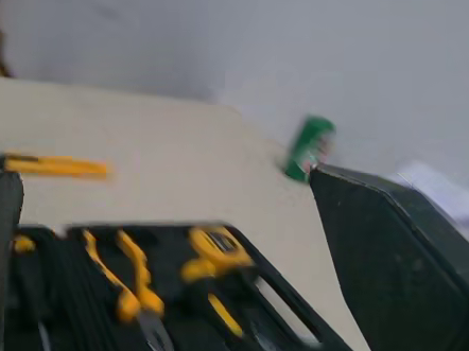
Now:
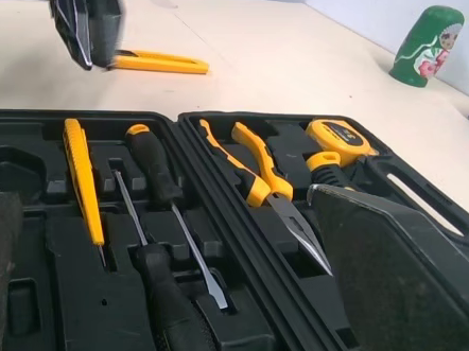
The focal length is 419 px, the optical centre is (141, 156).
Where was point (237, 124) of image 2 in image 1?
[120, 235]
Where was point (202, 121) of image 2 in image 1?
[85, 232]
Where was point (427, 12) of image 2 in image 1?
[307, 119]
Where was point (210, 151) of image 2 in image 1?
[88, 264]
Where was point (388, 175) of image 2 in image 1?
[258, 285]
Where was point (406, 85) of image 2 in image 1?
[295, 183]
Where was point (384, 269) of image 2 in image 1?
on the gripper
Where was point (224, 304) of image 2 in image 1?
out of view
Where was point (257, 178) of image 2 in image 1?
[128, 293]
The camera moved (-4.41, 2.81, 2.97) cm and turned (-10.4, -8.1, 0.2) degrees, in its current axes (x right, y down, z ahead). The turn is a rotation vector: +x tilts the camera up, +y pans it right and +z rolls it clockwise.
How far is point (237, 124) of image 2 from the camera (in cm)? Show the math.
Same point in image 1: (120, 235)
Lens distortion: small
Without the rotation = (120, 235) rotated by (10.4, 8.1, -0.2) degrees = (180, 158)
Shift in x = 180 - 237 = -57 px
Pixels from centre = 180 - 141 = 39 px
Depth = (focal length * move right - pixels from centre * move ahead) / shift = (419 * (-4.41) - 39 * 2.97) / (-57) = (-1847.79 - 115.83) / (-57) = -1963.62 / (-57) = 34.4 cm
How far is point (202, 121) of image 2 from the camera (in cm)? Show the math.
Same point in image 1: (85, 232)
Lens distortion: small
Without the rotation = (85, 232) rotated by (10.4, 8.1, -0.2) degrees = (145, 155)
Shift in x = 145 - 202 = -57 px
Pixels from centre = 145 - 141 = 4 px
Depth = (focal length * move right - pixels from centre * move ahead) / shift = (419 * (-4.41) - 4 * 2.97) / (-57) = (-1847.79 - 11.88) / (-57) = -1859.67 / (-57) = 32.6 cm
